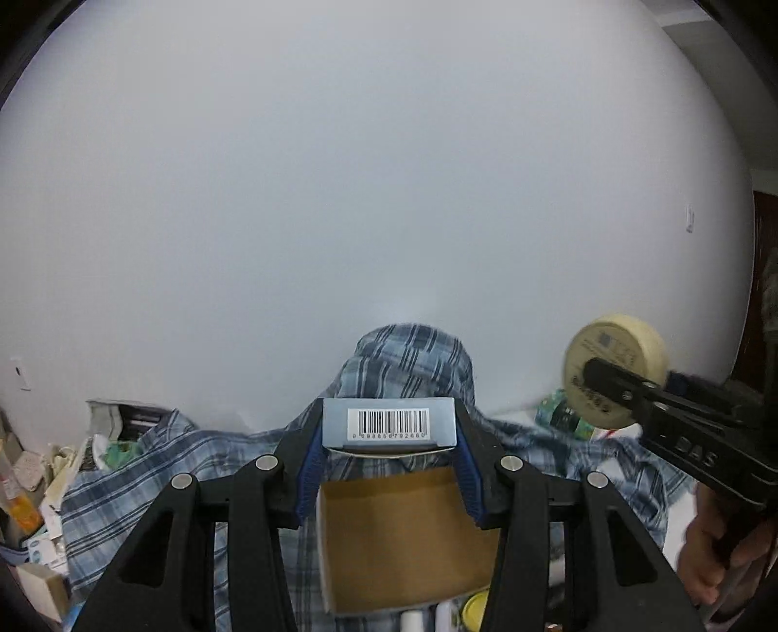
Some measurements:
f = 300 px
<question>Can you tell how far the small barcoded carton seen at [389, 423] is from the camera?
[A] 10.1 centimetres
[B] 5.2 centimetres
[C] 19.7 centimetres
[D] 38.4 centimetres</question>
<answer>[A]</answer>
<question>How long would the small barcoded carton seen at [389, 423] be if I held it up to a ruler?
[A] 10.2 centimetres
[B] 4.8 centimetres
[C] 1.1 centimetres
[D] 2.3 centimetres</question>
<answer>[B]</answer>
